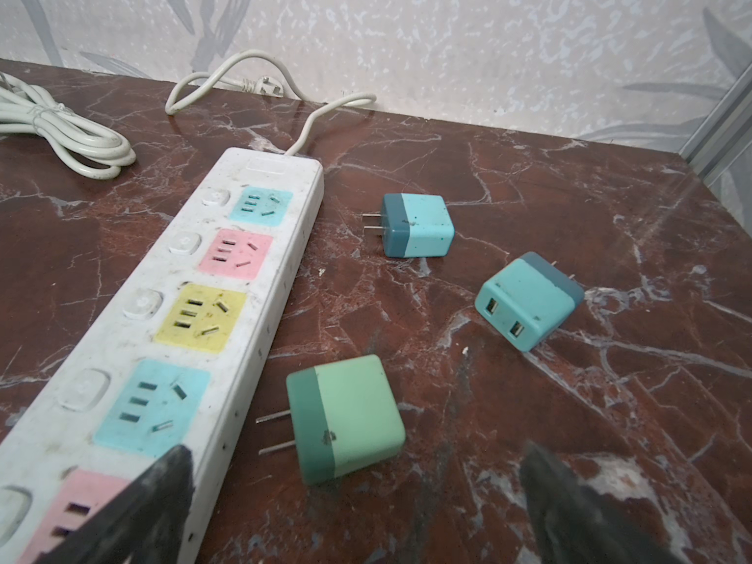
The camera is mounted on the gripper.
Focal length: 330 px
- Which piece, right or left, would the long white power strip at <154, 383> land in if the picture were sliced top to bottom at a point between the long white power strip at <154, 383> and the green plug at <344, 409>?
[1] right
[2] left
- [2]
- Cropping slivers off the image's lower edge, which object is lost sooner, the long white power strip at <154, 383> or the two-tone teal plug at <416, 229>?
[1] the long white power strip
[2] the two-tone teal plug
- [1]
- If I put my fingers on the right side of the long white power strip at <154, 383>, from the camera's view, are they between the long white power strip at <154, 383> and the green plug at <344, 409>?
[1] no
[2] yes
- [2]
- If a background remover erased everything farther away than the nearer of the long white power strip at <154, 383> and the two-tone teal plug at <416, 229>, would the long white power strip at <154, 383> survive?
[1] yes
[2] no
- [1]
